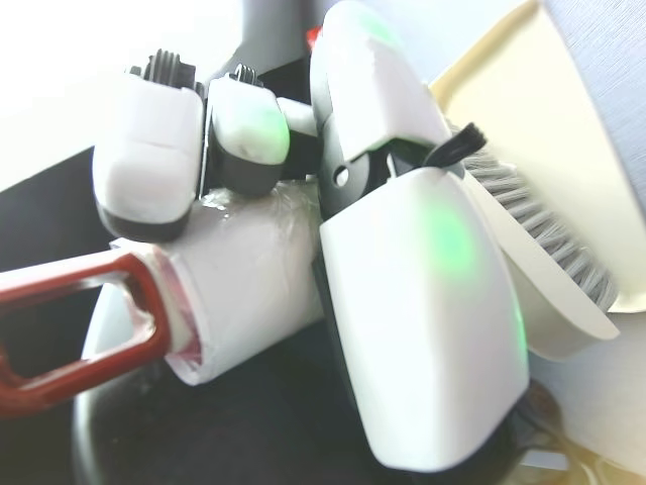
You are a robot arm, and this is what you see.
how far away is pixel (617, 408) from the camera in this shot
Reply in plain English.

From the lens, pixel (617, 408) is about 24.6 centimetres away.

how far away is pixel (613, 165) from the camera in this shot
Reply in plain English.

From the lens, pixel (613, 165) is about 15.7 centimetres away.

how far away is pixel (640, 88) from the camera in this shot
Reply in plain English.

From the lens, pixel (640, 88) is about 13.2 centimetres away.

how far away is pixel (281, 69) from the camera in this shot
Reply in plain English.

From the lens, pixel (281, 69) is about 47.0 centimetres away.

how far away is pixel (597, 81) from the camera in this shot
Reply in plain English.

From the lens, pixel (597, 81) is about 14.6 centimetres away.

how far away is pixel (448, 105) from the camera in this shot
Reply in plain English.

From the lens, pixel (448, 105) is about 24.4 centimetres away.

